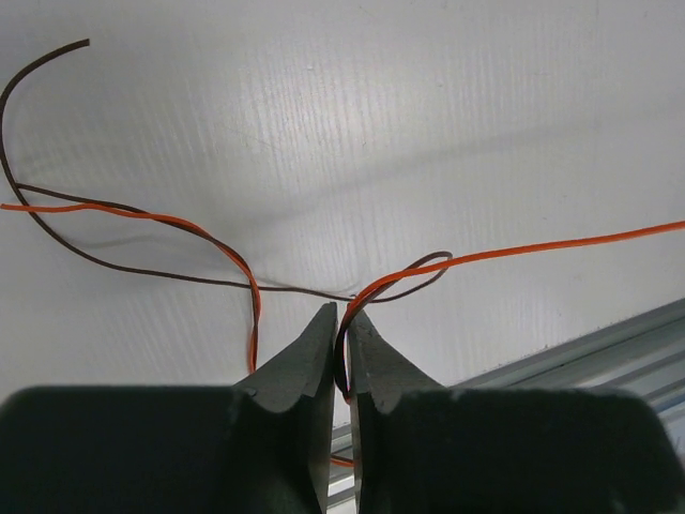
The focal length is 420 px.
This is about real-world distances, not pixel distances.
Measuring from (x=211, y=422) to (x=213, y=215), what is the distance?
0.160 metres

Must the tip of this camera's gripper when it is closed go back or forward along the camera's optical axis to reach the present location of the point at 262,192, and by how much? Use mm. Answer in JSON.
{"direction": "forward", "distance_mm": 38}

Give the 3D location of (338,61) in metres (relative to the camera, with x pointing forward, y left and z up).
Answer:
(0.178, -0.004, 0.090)

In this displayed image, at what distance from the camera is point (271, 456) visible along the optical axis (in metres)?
0.049

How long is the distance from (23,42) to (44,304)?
0.101 m

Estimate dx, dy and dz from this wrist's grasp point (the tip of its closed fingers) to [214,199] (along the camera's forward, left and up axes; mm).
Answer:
(34, 49, 48)

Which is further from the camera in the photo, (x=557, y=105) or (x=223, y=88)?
(x=557, y=105)

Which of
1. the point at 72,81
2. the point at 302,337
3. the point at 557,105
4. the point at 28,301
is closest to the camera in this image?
the point at 302,337

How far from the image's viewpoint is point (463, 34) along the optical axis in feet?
0.619

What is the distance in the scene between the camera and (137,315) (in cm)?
19.1

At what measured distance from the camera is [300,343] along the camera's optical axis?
0.102 m

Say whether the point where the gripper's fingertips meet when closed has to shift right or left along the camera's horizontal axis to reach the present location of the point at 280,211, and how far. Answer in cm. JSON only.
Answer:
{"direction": "left", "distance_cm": 2.1}

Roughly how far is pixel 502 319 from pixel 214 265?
0.176 meters

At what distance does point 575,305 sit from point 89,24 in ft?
0.986

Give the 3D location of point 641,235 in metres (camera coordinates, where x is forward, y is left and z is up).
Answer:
(0.266, -0.208, 0.024)

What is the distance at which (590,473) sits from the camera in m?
0.028

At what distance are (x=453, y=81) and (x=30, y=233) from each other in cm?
19.6

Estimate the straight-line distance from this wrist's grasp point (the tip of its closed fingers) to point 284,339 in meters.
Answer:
0.073

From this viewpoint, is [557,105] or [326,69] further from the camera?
[557,105]

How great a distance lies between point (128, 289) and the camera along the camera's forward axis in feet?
0.609

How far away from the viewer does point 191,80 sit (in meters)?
0.165

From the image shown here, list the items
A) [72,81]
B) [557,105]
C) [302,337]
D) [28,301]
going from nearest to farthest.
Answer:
[302,337] < [72,81] < [28,301] < [557,105]

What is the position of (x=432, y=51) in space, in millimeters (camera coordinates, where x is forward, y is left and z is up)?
(187, -48, 100)

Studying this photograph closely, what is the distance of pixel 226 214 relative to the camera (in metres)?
0.187

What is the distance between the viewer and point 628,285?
0.280 metres

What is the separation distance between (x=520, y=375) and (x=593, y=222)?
11.1 centimetres

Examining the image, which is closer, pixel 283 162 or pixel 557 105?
pixel 283 162
